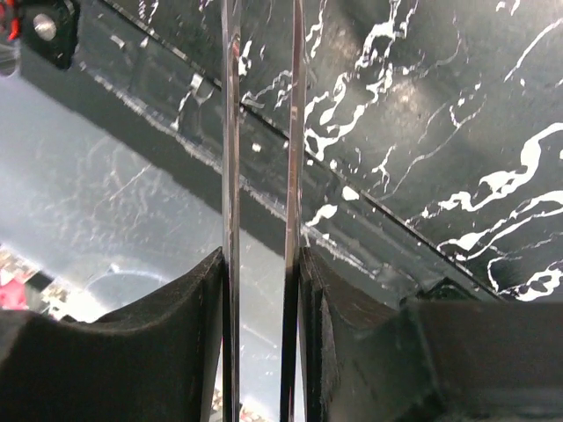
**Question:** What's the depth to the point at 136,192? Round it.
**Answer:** approx. 40 cm

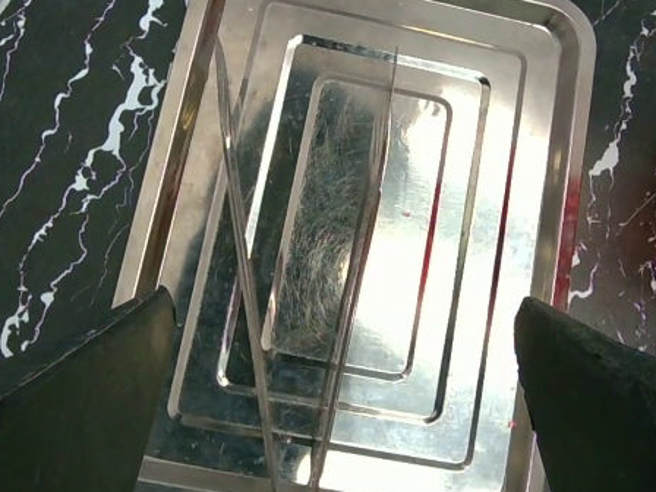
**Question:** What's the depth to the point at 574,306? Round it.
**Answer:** approx. 35 cm

